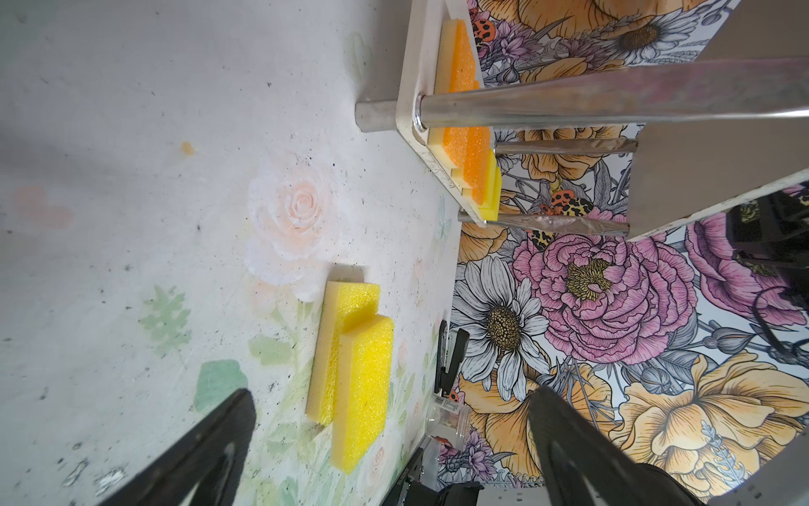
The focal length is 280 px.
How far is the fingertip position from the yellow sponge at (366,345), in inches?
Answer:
6.3 inches.
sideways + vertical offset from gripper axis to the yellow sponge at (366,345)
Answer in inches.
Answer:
Left by 1.0 inches / down by 3.9 inches.
